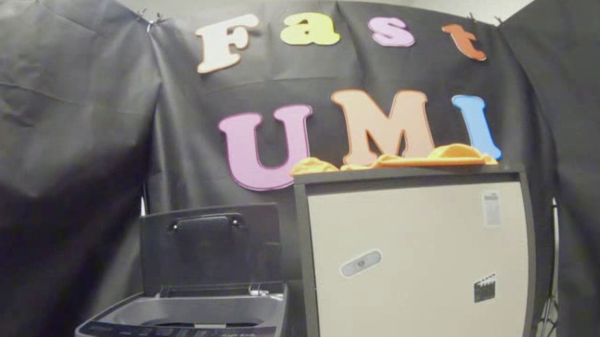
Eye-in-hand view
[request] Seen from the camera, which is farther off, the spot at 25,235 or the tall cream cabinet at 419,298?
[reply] The spot at 25,235.
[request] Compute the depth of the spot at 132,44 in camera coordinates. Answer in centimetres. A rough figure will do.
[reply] Approx. 89 cm.
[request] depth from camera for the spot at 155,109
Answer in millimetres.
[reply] Approx. 942 mm.
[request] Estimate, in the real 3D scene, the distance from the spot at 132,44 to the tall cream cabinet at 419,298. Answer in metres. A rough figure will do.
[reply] Approx. 1.18 m.
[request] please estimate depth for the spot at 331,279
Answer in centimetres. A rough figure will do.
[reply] Approx. 35 cm.
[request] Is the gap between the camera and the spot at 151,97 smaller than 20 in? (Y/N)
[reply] N.
